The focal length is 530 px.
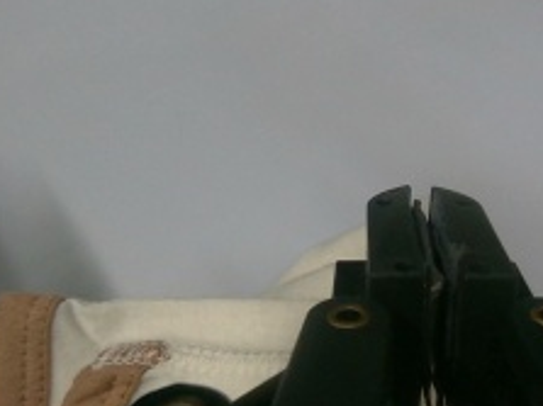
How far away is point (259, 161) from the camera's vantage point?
0.251 m

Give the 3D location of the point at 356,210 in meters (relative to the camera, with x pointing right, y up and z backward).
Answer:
(0.036, -0.003, -0.220)

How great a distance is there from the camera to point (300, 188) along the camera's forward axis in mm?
235

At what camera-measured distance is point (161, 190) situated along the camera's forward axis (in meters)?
0.256

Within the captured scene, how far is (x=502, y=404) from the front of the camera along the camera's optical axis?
0.071 metres

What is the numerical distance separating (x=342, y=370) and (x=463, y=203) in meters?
0.054

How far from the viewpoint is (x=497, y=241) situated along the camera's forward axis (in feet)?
0.269

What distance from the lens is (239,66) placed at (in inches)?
11.88

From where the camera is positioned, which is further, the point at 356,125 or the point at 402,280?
the point at 356,125

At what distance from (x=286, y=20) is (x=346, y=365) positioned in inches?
11.33

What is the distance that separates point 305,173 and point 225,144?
47 mm

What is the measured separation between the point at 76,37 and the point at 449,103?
0.242 meters

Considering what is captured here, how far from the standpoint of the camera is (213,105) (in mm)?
286

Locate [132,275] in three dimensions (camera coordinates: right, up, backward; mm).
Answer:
(-55, -30, -228)

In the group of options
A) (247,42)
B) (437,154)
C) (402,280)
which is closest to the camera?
(402,280)

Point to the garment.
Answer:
(217,336)

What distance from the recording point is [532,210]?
7.77 inches

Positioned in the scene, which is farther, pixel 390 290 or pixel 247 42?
pixel 247 42
